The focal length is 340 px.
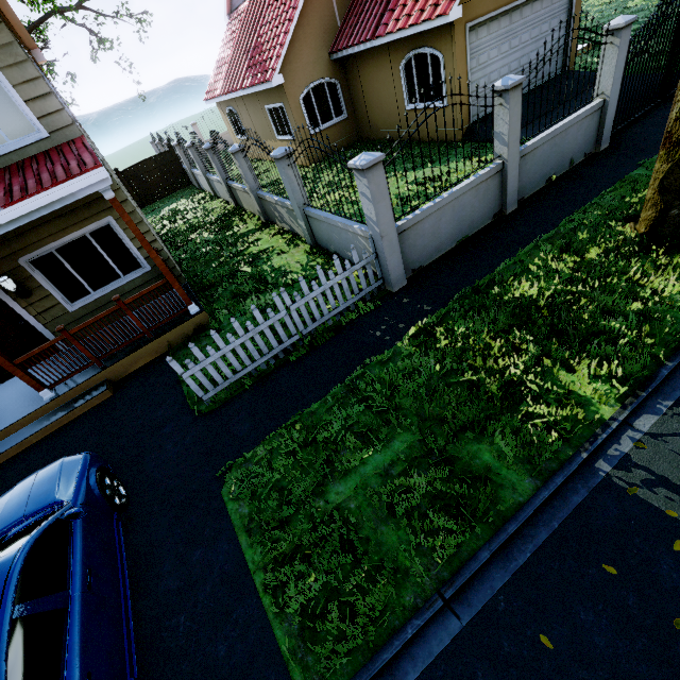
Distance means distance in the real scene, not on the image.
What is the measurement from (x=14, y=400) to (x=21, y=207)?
426cm

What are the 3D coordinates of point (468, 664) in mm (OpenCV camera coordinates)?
(1077, 2732, 2861)

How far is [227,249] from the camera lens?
34.9 feet

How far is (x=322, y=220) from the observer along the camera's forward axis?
309 inches

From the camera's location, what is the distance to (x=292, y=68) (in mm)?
13203

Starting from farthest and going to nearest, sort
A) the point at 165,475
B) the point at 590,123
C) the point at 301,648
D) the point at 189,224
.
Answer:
the point at 189,224 > the point at 590,123 > the point at 165,475 > the point at 301,648

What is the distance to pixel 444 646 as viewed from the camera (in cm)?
299

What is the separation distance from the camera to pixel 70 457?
15.9 ft

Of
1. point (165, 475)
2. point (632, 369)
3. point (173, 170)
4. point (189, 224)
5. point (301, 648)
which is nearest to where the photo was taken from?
point (301, 648)

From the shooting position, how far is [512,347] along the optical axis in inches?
191

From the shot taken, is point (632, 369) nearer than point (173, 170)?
Yes

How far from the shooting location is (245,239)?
35.9 feet

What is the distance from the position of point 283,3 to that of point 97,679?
61.3 feet

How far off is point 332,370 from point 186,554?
3.13 meters

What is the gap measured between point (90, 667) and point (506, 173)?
30.5ft

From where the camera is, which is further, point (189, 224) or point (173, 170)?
point (173, 170)

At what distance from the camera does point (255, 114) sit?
661 inches

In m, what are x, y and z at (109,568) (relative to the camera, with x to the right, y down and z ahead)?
(-2.56, 2.55, 3.78)

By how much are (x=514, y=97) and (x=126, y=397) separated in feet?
30.3

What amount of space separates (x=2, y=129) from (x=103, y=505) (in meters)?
6.93

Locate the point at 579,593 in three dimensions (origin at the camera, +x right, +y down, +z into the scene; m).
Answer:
(2.09, 2.21, 2.96)

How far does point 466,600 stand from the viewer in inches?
125

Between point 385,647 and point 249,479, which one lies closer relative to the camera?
point 385,647
